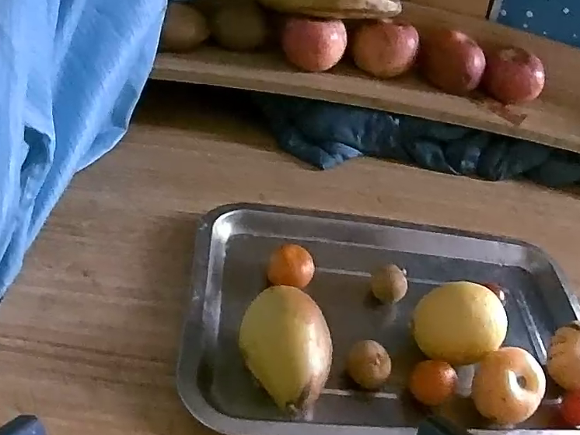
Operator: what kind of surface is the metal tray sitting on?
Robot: It's on a brown wood-look surface.
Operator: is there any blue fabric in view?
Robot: Yes, light blue fabric hangs down the left side.
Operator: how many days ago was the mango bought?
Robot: Can't tell from a photo when it was bought.
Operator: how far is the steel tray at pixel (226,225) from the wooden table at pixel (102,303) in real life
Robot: Roughly 11.1 centimeters
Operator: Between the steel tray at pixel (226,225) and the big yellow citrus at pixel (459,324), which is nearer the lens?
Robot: The big yellow citrus
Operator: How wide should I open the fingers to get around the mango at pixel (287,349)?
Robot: Roughly 5.1 centimeters
